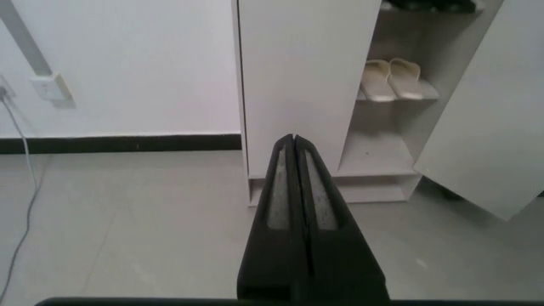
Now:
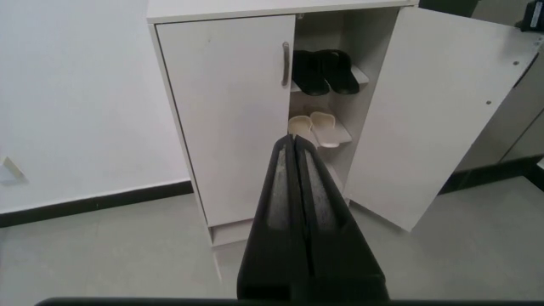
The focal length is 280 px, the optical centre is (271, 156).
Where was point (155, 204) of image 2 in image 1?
[196, 155]
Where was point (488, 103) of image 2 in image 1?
out of view
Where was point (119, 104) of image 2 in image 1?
[175, 24]
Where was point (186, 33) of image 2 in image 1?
out of view
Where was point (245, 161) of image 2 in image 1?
[308, 89]
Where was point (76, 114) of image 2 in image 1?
[129, 31]
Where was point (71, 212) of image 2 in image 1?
[112, 150]
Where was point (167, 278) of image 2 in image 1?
[196, 230]
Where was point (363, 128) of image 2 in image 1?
[465, 71]
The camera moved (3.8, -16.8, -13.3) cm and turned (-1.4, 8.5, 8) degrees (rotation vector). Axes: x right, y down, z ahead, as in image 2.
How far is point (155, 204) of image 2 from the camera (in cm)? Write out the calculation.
Match in image 1: (196, 155)
Lens distortion: small
Without the rotation = (196, 155) rotated by (1.4, -8.5, -8) degrees = (150, 162)
Disparity in y = 162 − 204 = -42 px
Pixels from centre = 162 − 156 = 6 px
Depth = (focal length × move down − pixels from centre × move ahead) ÷ disparity = (280 × (-16.8) − 6 × (-13.3)) ÷ (-42) = (-4704 − (-79.8)) ÷ (-42) = -4624.2 ÷ (-42) = 110.1 cm
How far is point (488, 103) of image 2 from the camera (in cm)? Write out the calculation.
Match in image 1: out of view, so can't triangulate
Depth ≈ 57.9 cm
